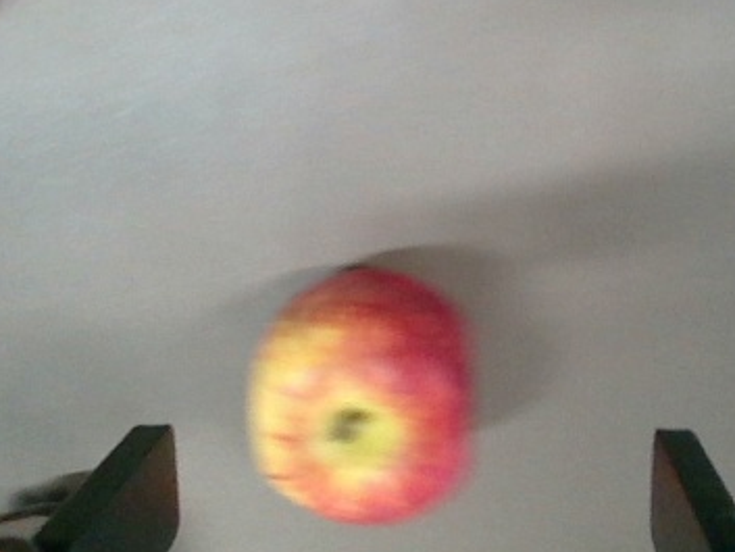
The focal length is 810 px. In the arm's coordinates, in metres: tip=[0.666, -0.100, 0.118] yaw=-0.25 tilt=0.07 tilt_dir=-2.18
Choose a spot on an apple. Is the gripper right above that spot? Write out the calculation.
Apple: pixel (359, 375)
Spot straight below the gripper: (435, 345)
Error right in the picture ≈ -0.021 m
Error up in the picture ≈ -0.005 m
Picture right, in the arm's axes = (cos(yaw), sin(yaw)) = (cos(-0.25), sin(-0.25)) = (0.969, -0.247)
Picture up, in the arm's axes = (-sin(yaw), cos(yaw)) = (0.247, 0.969)
Move = error right × picture right + error up × picture up = -0.021 × (0.969, -0.247) + (-0.005) × (0.247, 0.969) = (-0.022, 0.000) m
Target = tip + move = (0.666, -0.100) + (-0.022, 0.000) = (0.644, -0.100) m
Distance to move = √((-0.022)² + 0.000²) = 0.022 m
Lined up (within 0.02 m)? 0.022 ≥ 0.02, so no
